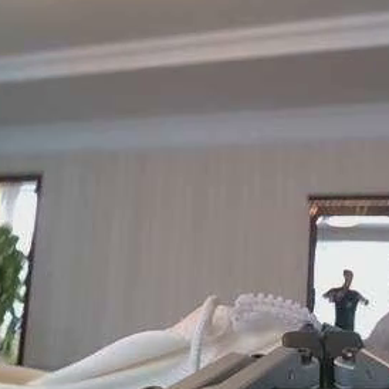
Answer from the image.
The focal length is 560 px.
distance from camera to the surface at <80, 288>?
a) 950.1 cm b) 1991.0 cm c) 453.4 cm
c
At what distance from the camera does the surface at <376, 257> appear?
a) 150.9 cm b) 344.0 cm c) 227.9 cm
b
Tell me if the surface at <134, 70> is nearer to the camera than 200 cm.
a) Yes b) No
b
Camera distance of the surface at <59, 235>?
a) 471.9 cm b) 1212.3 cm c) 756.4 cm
a
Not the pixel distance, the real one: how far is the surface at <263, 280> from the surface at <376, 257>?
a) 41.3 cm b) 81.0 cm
b
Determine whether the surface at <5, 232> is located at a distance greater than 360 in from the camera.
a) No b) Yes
a
